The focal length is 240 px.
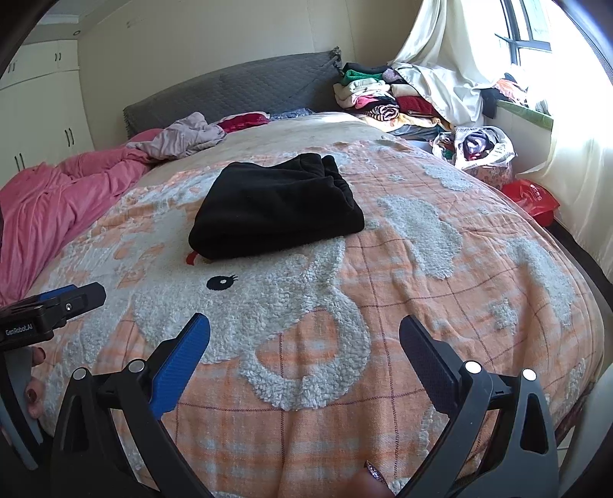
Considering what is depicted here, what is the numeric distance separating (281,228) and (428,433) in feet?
0.738

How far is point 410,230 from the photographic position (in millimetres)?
250

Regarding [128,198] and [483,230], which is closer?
[483,230]

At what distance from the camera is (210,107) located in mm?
1679

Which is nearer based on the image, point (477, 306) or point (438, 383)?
point (438, 383)

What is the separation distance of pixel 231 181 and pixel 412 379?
30.7 centimetres

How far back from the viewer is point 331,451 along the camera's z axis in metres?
0.101

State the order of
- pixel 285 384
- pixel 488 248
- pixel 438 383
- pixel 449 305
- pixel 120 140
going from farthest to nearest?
pixel 120 140, pixel 488 248, pixel 449 305, pixel 285 384, pixel 438 383

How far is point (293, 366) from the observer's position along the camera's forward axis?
15.2 cm

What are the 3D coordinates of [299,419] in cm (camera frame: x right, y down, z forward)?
(-0.4, 10.6, 12.1)

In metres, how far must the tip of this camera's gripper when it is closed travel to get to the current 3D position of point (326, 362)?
0.048

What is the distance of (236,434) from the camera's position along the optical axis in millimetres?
114

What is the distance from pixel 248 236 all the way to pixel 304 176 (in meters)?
0.118

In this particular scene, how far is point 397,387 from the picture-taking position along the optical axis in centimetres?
12.6

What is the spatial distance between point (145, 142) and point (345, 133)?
1.026 metres

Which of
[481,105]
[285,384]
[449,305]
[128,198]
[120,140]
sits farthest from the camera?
[120,140]

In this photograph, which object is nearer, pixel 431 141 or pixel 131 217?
pixel 131 217

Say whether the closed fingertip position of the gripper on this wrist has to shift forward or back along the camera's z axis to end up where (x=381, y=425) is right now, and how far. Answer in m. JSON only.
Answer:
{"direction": "back", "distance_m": 0.021}

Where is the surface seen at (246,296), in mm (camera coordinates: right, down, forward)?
(-53, 41, 207)

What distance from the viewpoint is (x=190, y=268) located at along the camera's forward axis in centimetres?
26.0

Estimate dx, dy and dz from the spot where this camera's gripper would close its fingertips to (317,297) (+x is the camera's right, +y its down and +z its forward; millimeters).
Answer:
(9, 2, 65)

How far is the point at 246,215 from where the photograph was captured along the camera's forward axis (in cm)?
24.7

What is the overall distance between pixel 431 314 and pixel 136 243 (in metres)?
0.439

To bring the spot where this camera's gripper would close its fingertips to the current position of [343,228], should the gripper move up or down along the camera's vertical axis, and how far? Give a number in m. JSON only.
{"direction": "up", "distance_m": 0.062}

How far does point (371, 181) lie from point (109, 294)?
17.68 inches

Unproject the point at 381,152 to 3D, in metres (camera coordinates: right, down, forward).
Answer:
(0.193, -0.250, 0.536)

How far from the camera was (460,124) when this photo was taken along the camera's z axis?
1239 mm
